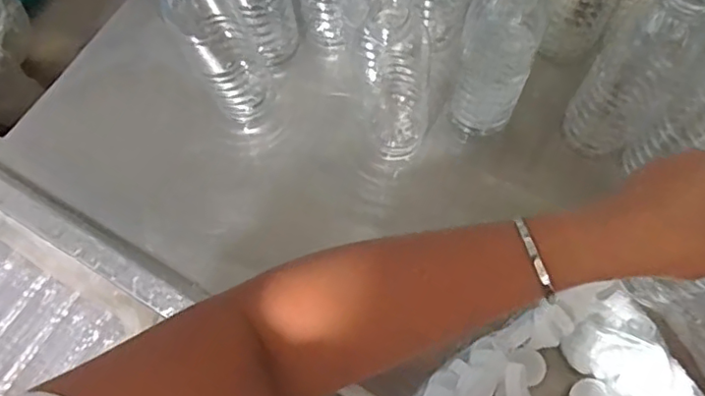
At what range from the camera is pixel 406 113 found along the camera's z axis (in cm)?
57.3

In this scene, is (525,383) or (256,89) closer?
(525,383)

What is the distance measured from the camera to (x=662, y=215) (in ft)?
1.049

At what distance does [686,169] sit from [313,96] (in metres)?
0.367

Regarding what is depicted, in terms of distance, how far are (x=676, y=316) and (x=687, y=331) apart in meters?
0.014

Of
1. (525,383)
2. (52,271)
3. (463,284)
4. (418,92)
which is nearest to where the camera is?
(463,284)

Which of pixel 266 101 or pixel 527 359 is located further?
pixel 266 101

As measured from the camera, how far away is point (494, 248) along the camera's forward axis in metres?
0.331

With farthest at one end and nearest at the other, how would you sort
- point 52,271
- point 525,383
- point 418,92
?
point 52,271
point 418,92
point 525,383

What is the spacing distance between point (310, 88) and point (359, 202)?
5.21 inches

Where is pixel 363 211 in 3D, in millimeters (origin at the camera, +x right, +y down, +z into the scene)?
(11, 13, 579)

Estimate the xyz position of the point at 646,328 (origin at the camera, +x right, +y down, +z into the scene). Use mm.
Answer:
(237, 104, 474)

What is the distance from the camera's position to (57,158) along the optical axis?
0.595 m

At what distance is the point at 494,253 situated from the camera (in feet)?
1.087

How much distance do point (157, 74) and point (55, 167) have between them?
139mm

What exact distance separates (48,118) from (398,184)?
362 mm

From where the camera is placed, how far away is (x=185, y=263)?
55.4 centimetres

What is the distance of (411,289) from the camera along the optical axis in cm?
33.1

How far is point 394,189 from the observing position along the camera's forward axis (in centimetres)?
57.8

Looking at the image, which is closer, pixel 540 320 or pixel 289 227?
pixel 540 320

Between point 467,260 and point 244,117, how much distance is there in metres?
0.342

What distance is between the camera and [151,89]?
0.608 meters

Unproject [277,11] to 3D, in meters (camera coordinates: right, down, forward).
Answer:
(-0.074, -0.187, 0.576)
